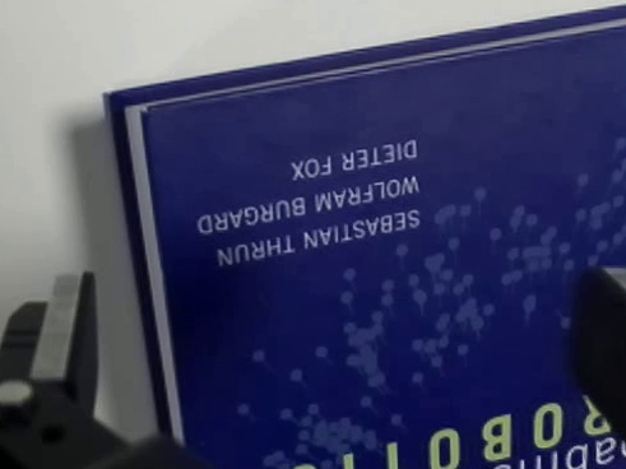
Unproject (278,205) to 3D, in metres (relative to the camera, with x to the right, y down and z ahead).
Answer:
(-0.010, -0.008, 0.232)

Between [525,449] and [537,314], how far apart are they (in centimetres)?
4.5

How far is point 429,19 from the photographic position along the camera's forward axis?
27.1 cm

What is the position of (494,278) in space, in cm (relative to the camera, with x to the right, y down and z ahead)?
(5.1, 1.2, 26.4)

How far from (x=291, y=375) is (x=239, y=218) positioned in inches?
1.96

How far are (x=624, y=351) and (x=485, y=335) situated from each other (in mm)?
113

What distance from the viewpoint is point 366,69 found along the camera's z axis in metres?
0.23

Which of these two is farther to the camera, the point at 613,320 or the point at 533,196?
the point at 533,196

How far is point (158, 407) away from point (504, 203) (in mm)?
117

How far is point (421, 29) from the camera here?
272mm

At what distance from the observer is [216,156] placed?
0.22 m

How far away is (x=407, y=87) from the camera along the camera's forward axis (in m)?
0.24

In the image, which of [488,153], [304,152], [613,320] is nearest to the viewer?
[613,320]

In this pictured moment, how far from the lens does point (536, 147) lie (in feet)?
0.84

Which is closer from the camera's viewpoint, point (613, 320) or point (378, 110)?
point (613, 320)

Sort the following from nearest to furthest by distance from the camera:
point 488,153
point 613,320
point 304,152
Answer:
1. point 613,320
2. point 304,152
3. point 488,153

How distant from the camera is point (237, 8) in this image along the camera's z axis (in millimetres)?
248

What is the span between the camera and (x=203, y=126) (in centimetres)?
21.8

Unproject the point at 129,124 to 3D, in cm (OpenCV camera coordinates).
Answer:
(-4.6, -2.8, 21.6)

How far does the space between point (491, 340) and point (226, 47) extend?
0.381ft

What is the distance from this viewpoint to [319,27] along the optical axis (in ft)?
0.85

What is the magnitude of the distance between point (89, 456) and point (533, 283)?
194 mm

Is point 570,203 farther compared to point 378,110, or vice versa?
point 570,203
